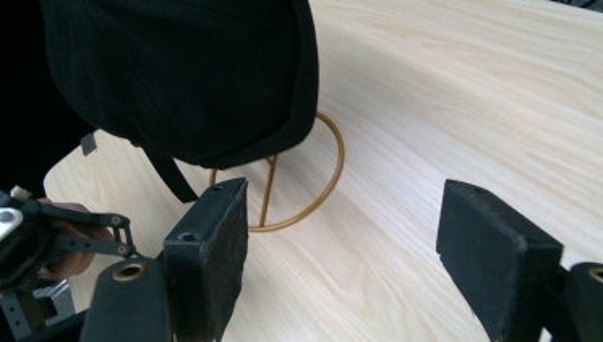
farther from viewpoint the spot at pixel column 592, row 128 vs the spot at pixel column 164, row 276:
The spot at pixel column 592, row 128
camera depth of the spot at pixel column 406, row 17:
0.441 m
estimated depth of the spot at pixel column 25, row 313:
0.240 m
the spot at pixel column 99, row 226 depth from viewpoint:
0.268 m
camera range to the spot at pixel column 414, row 221:
0.299 m
3D distance between the spot at pixel column 592, row 128 and the spot at pixel column 164, row 276:
0.349 m
the spot at pixel column 399, row 303 depth from viewpoint:
0.269 m
